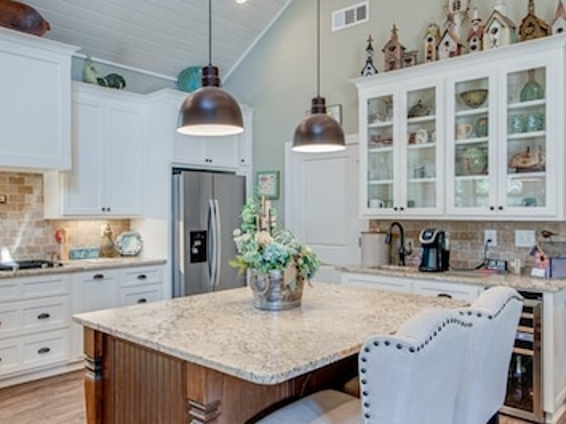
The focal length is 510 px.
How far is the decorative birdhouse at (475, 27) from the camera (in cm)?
379.0
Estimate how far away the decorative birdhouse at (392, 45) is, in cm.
428.1
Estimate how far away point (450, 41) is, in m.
3.955
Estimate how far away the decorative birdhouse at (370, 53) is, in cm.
445.7
